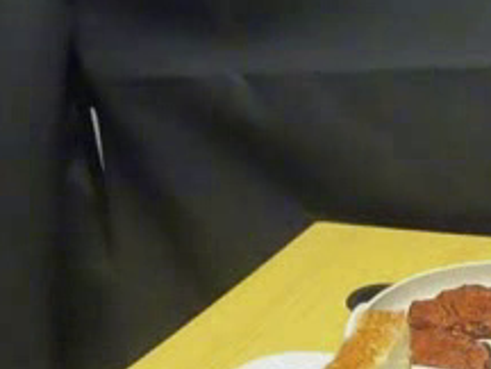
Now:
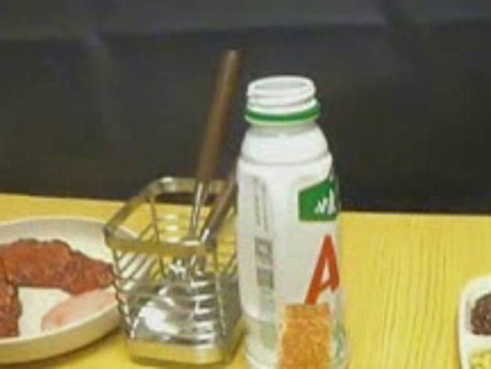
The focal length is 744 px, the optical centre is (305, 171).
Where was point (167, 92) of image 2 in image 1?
out of view
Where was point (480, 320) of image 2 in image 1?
out of view
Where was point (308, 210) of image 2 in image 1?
out of view
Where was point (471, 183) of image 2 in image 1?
out of view
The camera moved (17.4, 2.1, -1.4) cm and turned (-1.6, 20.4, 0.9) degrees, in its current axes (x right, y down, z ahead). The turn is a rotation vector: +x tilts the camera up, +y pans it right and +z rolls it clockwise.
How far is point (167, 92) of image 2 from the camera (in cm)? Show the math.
In image 1: out of view, so can't triangulate
Depth ~ 77.7 cm
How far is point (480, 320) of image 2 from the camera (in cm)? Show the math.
In image 1: out of view, so can't triangulate
Depth ~ 49.3 cm
